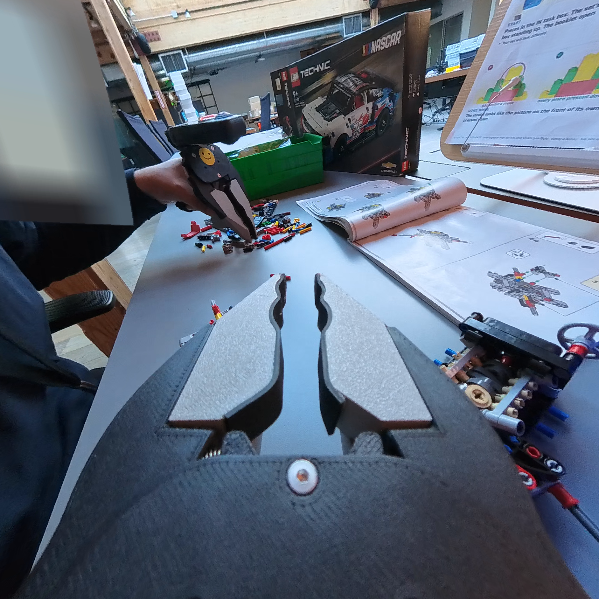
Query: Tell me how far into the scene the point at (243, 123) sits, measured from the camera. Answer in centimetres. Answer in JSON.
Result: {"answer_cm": 33.9}
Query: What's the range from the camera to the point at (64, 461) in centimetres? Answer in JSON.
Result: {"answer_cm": 22.7}
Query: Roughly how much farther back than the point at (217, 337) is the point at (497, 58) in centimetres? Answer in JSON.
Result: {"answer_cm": 28.2}
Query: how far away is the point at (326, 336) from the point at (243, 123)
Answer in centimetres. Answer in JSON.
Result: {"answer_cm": 35.9}
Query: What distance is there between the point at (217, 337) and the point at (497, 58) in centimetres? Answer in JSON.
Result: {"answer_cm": 55.9}
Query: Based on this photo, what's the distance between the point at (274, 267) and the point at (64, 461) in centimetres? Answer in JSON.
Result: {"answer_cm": 29.4}
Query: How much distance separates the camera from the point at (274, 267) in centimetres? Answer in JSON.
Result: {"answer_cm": 37.1}
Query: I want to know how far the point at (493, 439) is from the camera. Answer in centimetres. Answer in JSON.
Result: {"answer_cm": 6.0}
